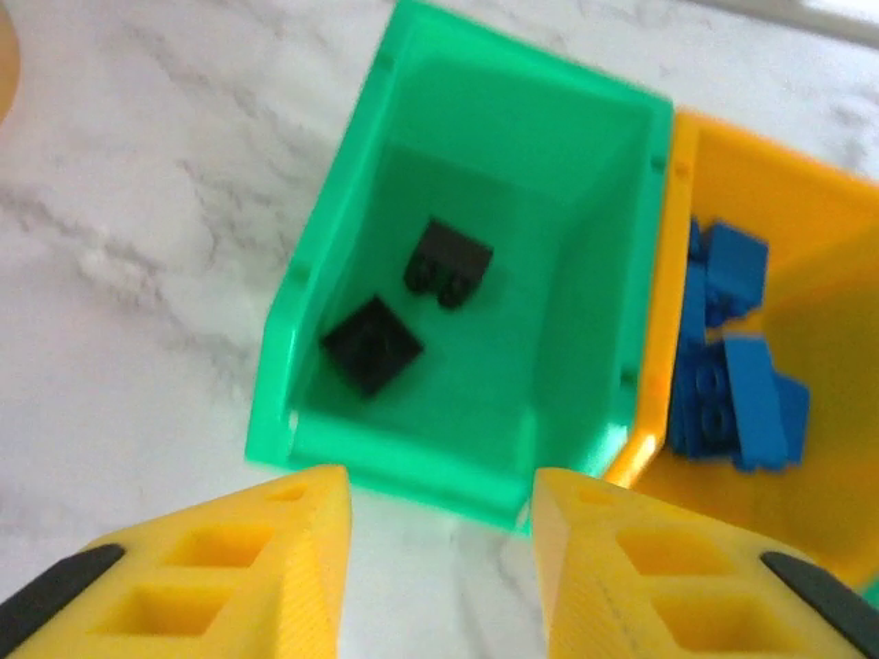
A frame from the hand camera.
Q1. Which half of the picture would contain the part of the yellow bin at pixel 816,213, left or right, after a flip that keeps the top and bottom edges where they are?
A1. left

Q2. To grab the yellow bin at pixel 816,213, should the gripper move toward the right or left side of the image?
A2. right

